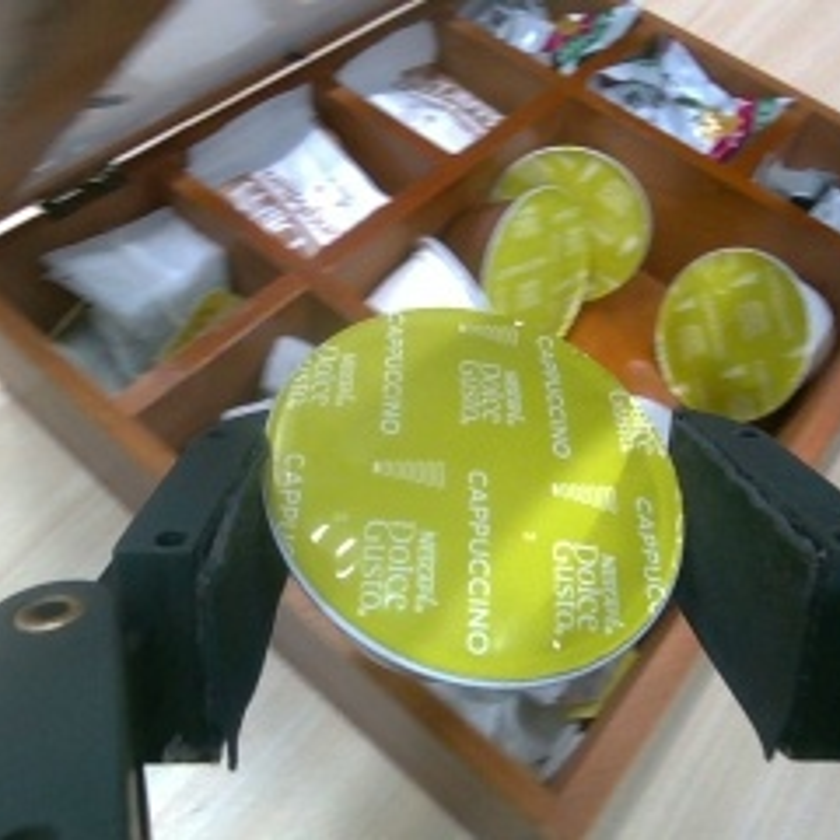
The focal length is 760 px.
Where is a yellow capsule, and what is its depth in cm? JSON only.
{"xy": [474, 481], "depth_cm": 8.3}
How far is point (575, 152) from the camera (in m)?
0.24
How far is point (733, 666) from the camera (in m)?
0.08
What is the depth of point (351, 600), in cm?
7.6
